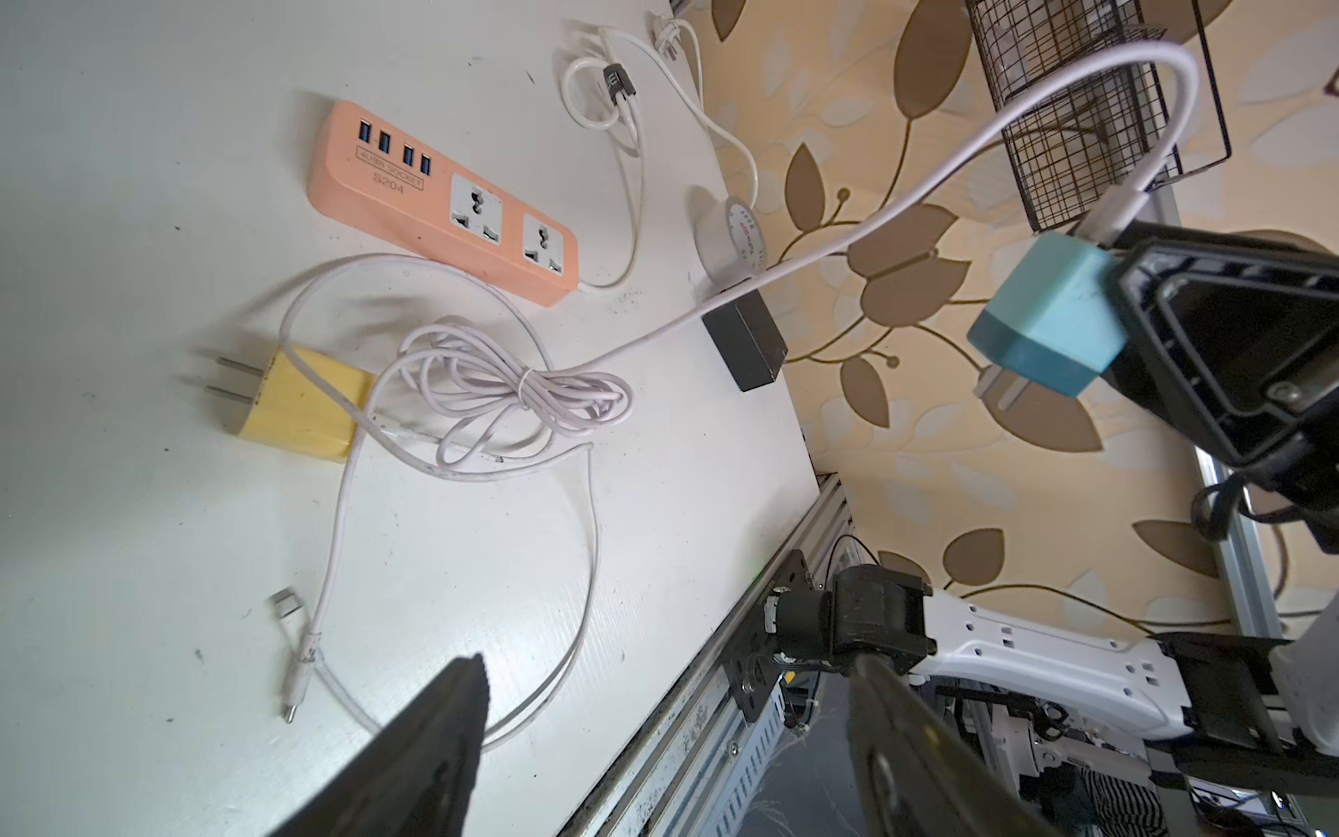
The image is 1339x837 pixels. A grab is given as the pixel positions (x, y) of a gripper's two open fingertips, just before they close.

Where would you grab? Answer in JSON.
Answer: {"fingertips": [[444, 391], [447, 313]]}

